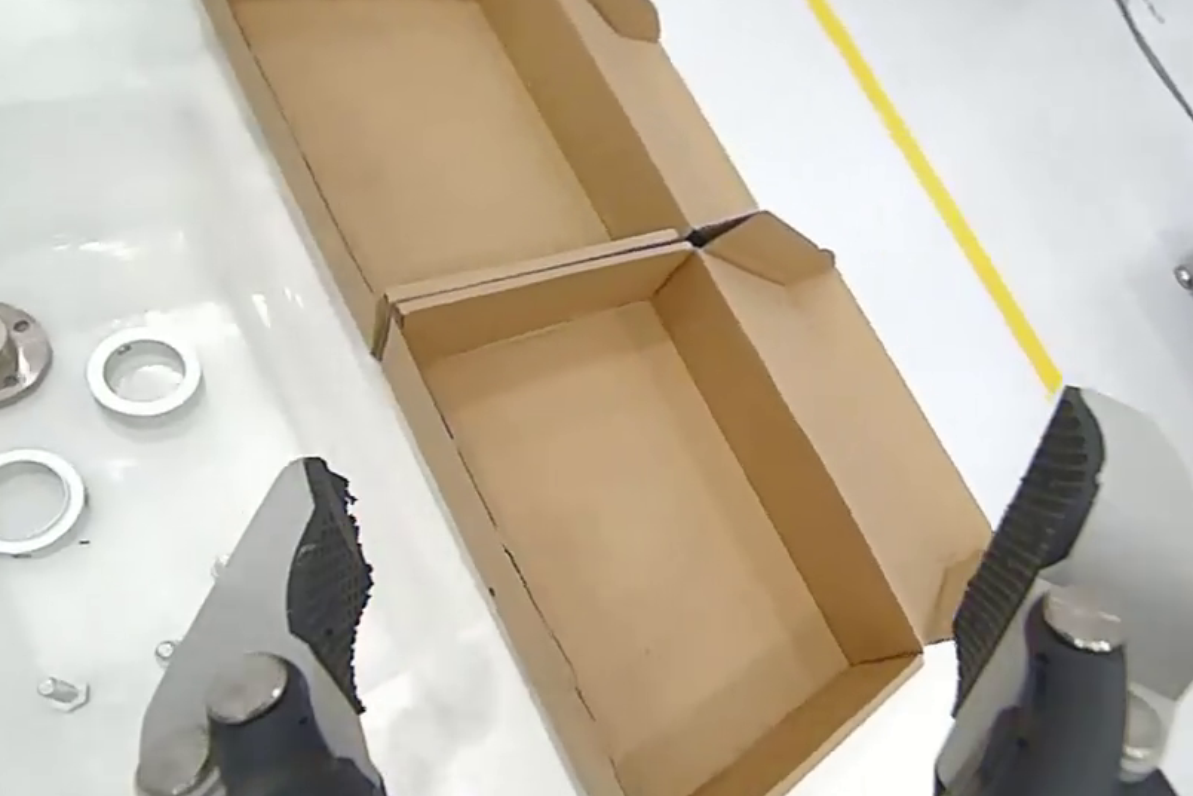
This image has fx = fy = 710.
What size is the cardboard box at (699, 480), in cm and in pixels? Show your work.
Real span ≈ 32.9 cm
Endpoints: (592, 255), (829, 750)
Span in the image = √((829 − 592)² + (750 − 255)²) = 549 px
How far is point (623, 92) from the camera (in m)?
0.543
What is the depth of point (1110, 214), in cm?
253.7
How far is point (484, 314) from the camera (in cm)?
42.8
